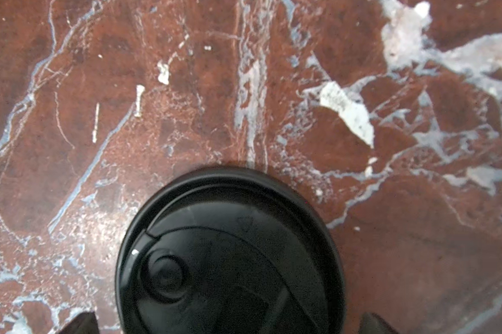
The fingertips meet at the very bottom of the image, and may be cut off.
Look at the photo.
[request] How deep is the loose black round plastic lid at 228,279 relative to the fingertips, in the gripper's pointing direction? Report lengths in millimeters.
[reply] 10 mm.
